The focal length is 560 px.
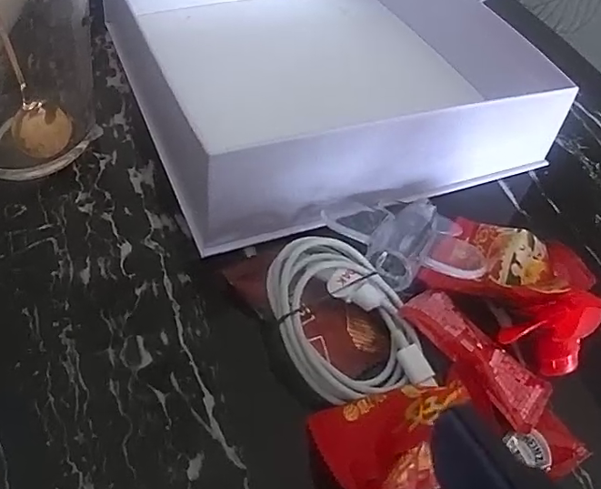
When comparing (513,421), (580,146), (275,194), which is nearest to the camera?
(513,421)

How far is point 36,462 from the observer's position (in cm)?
17.7

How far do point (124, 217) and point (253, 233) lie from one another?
6.2 centimetres

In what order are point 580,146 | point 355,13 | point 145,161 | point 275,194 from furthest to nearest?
1. point 355,13
2. point 580,146
3. point 145,161
4. point 275,194

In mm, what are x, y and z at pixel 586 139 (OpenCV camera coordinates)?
(207, -72, 357)

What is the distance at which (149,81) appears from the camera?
26.9cm

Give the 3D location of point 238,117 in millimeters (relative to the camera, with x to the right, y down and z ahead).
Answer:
(-34, -72, 308)

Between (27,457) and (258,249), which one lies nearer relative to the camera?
(27,457)

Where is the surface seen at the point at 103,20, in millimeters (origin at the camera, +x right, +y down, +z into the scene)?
(-140, -166, 368)

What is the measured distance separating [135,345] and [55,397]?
0.04 meters

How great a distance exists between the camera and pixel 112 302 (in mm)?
225

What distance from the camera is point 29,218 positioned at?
246mm

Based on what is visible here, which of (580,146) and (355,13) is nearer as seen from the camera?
(580,146)

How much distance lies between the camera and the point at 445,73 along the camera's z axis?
370 millimetres

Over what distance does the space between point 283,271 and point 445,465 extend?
12.3 cm

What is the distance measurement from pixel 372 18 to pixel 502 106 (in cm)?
18.3

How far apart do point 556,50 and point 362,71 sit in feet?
0.71

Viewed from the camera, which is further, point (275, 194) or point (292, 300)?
point (275, 194)

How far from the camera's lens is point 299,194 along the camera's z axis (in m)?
0.24

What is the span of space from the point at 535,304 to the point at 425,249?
0.06 meters

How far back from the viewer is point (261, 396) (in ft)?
0.69

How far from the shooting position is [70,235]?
0.24 m

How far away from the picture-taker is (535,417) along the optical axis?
8.30 inches
